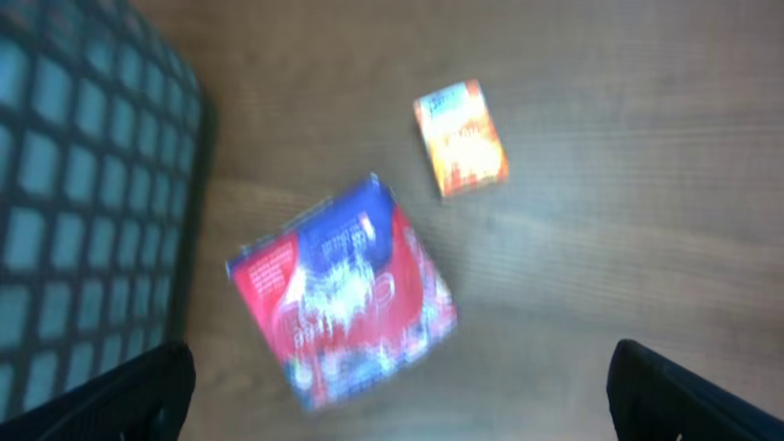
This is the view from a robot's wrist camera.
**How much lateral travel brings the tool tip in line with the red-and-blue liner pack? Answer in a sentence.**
For the fingers to line up with the red-and-blue liner pack, the hand should shift 3.2 centimeters left.

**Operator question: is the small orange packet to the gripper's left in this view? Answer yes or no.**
No

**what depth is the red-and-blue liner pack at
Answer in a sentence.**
The camera sees the red-and-blue liner pack at a depth of 27.0 centimeters.

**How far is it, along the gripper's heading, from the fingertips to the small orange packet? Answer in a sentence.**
Moving straight along its axis, the tool tip reaches the level of the small orange packet after 22.2 centimeters.

